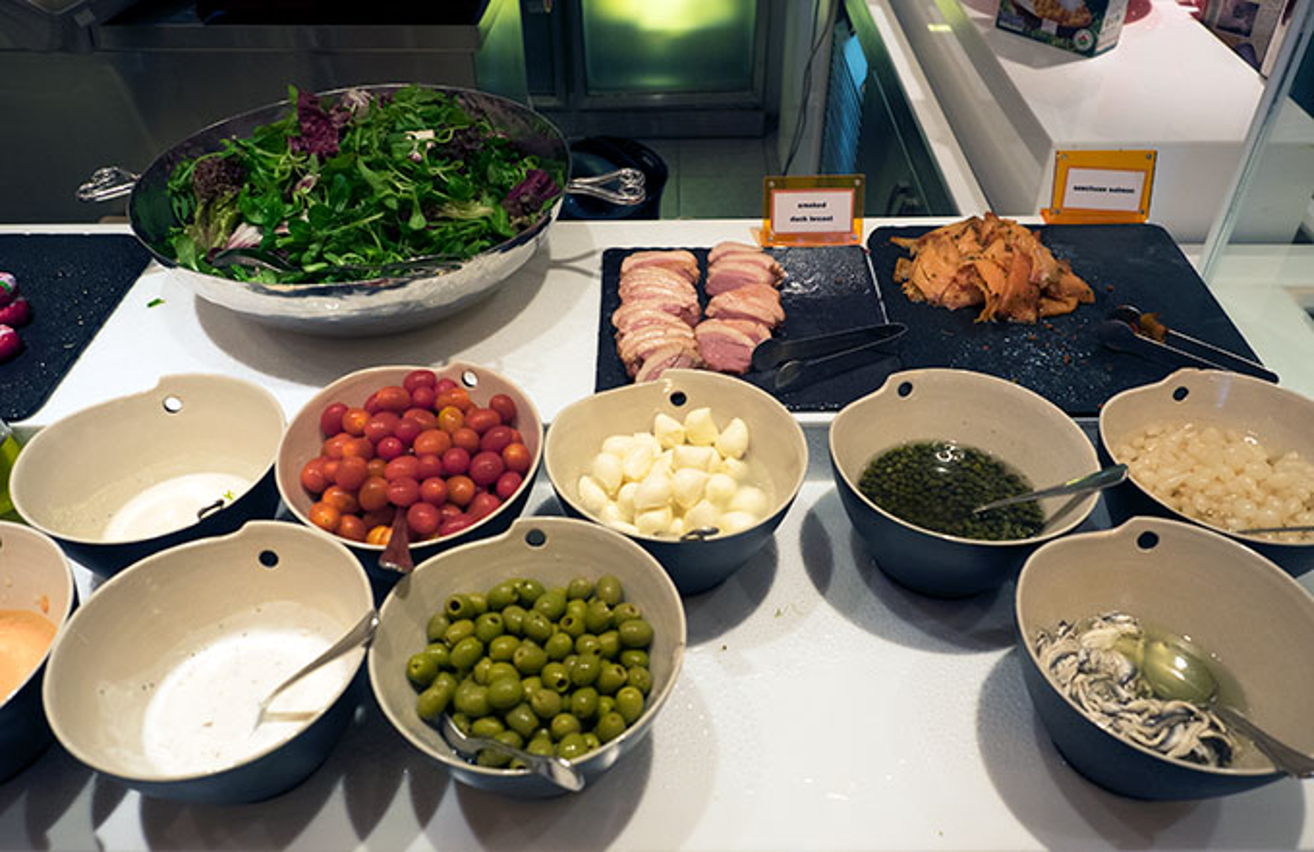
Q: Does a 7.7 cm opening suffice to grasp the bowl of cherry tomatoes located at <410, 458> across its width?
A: No.
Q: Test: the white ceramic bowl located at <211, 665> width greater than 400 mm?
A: No.
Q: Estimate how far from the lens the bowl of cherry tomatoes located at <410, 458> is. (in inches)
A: 34.6 in.
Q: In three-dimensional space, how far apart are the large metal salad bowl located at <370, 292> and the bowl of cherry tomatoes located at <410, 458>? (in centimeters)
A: 18.7 cm.
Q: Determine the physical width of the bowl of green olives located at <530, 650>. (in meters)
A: 0.197 m.
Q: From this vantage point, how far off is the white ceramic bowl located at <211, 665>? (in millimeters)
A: 836 mm.
